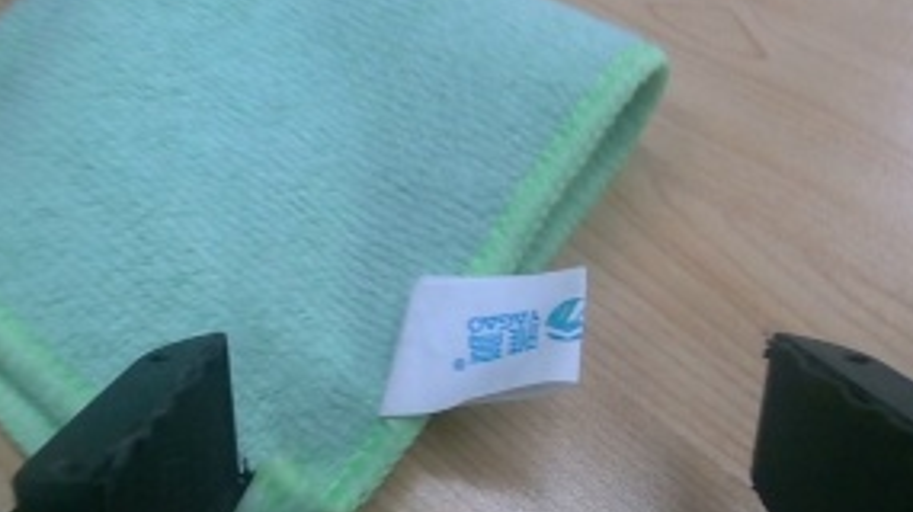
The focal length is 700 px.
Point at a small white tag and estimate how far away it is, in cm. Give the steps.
Location: (488, 340)
Endpoints: (398, 346), (581, 338)
Apparent span = √((581 − 398)² + (346 − 338)²) = 183 px
Real span ≈ 2.8 cm
Depth = focal length × real span ÷ apparent span = 700 × 2.8 ÷ 183 = 10.7 cm
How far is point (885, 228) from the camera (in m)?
0.14
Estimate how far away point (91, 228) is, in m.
0.13
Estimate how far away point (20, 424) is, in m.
0.12
